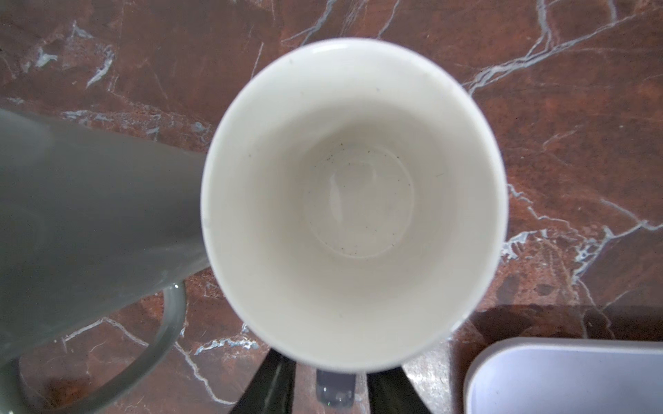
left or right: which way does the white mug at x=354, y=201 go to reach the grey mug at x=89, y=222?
Left
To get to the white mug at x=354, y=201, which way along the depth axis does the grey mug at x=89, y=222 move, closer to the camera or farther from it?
Farther
